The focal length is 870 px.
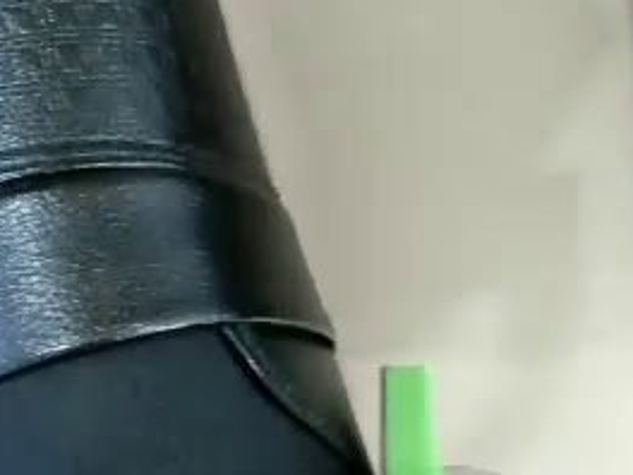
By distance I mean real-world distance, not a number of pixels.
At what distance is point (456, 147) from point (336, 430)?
93 millimetres

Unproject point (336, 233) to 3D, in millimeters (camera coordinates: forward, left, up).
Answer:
(199, -5, 1)

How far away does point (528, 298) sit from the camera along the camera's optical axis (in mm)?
214

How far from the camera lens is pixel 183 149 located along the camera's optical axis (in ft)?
0.38

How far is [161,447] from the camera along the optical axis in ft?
0.34

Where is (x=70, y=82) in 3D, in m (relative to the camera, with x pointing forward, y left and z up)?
(0.114, 0.034, 0.021)

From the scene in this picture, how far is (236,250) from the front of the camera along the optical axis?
0.379 ft

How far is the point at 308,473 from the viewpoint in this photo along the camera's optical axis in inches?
4.43

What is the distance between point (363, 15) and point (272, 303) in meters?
0.09

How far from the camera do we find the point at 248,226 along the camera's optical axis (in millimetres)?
119

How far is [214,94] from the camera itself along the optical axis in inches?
4.95

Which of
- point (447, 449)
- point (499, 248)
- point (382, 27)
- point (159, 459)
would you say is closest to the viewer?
point (159, 459)

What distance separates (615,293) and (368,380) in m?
0.07

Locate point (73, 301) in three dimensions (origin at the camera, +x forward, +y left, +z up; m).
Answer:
(0.105, 0.030, -0.008)

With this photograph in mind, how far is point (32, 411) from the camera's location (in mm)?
104

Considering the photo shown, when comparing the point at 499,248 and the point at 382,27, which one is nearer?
the point at 382,27

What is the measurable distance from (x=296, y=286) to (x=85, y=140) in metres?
0.04

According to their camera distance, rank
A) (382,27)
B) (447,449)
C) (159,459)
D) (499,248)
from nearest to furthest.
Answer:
(159,459), (382,27), (499,248), (447,449)

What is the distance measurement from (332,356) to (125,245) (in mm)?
37

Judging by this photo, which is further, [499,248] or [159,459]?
[499,248]

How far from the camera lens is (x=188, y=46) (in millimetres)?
125

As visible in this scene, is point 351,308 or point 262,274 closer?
point 262,274

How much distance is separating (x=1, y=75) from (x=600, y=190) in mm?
145
